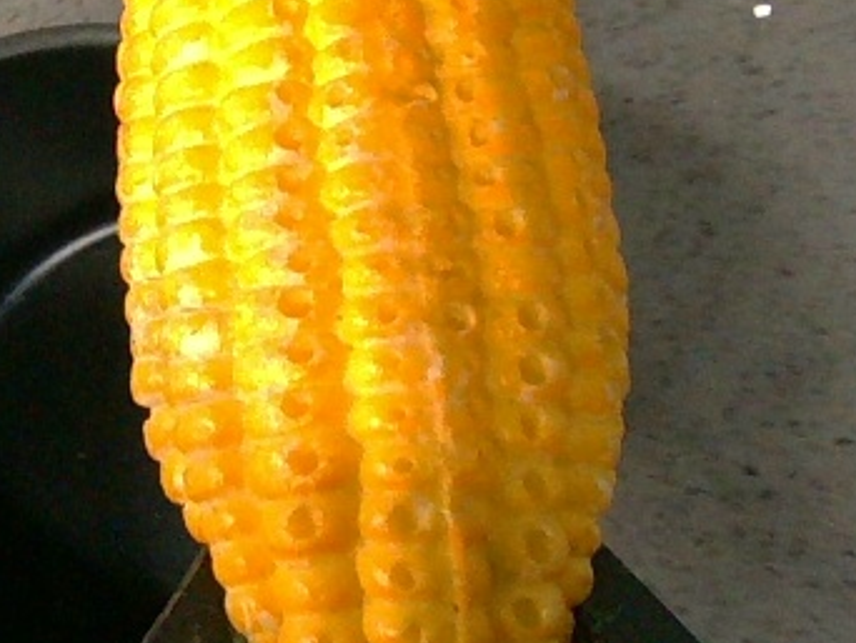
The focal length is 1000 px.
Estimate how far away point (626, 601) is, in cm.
7.9
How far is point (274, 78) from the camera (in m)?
0.080
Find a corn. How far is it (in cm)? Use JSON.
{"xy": [376, 268], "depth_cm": 7.5}
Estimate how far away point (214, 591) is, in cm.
8.1
